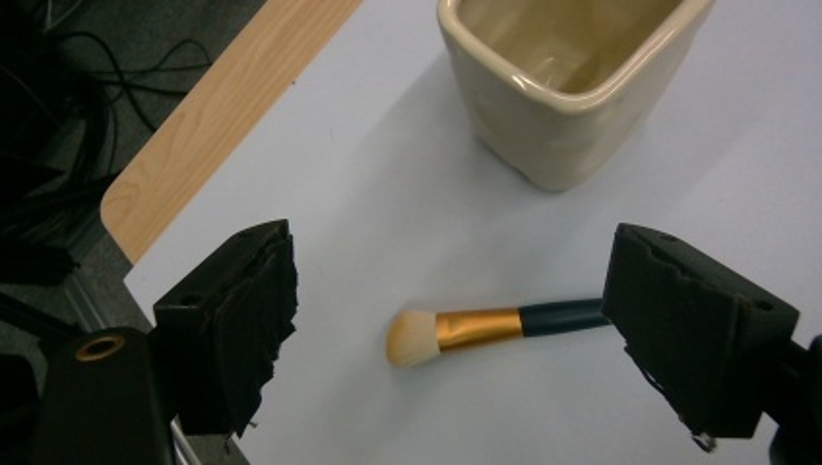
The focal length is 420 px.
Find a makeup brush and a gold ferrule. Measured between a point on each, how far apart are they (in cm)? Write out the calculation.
Makeup brush: pixel (427, 334), depth ≈ 23.3 cm
Gold ferrule: pixel (470, 328), depth ≈ 23.0 cm
Difference across the image ≈ 2.4 cm
Depth difference = 23.3 − 23.0 = 0.3 cm
Straight-line distance = √(difference across the image² + depth difference²) = √(2.4² + 0.3²) = 2.4 cm
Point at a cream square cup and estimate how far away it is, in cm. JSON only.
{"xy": [567, 62], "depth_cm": 25.3}
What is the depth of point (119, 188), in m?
0.37
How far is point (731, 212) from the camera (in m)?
0.22
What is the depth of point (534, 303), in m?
0.24
